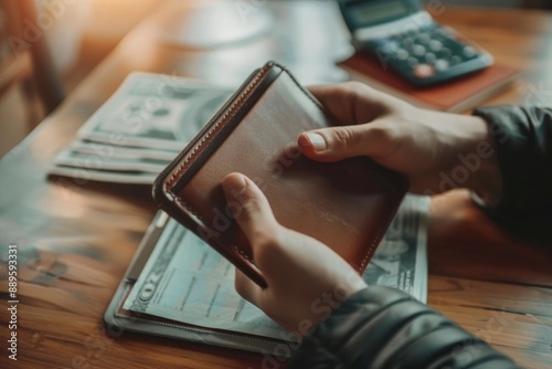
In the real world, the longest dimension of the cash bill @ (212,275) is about 149 mm.
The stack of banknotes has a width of 54 mm.
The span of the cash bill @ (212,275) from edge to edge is 65 mm.
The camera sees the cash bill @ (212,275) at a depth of 476 mm.
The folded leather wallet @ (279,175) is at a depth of 450 mm.
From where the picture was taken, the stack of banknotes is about 581 mm away.
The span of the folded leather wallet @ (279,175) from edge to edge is 92 mm.
